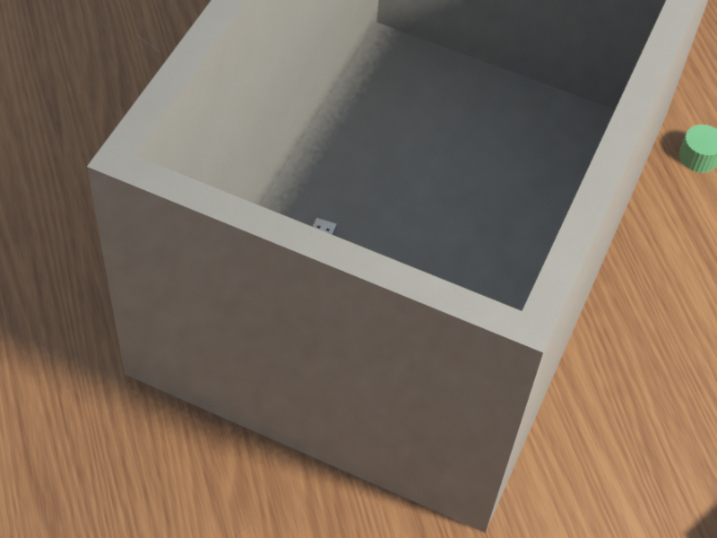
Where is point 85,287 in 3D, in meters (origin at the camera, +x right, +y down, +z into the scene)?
(-0.146, 0.010, 0.721)

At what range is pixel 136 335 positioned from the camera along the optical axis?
65.3 cm

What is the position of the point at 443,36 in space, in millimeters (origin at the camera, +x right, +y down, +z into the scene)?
(52, -142, 824)

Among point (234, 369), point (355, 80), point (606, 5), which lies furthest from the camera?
point (355, 80)

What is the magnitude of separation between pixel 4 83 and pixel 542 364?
409 mm

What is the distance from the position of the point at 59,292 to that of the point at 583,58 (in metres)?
0.328

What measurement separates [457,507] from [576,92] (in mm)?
289

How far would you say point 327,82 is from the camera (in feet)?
2.586

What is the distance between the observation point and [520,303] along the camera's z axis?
72.7 cm

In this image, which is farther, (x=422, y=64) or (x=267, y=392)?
(x=422, y=64)

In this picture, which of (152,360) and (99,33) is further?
(99,33)

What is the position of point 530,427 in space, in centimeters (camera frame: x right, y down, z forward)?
(8.6, 7.9, 67.4)

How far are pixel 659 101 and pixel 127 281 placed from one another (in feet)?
0.860

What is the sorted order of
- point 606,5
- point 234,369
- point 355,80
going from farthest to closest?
point 355,80, point 606,5, point 234,369

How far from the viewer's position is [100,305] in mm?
716

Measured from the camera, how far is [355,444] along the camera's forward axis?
641mm

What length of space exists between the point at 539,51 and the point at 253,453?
0.987ft

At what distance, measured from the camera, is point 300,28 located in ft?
2.302

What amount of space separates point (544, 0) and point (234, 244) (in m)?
0.304

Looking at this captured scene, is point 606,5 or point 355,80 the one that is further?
point 355,80

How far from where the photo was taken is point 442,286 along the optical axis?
52.8 cm

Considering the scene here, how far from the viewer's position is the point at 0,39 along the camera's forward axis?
2.689 feet

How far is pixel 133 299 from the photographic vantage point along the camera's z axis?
624 millimetres
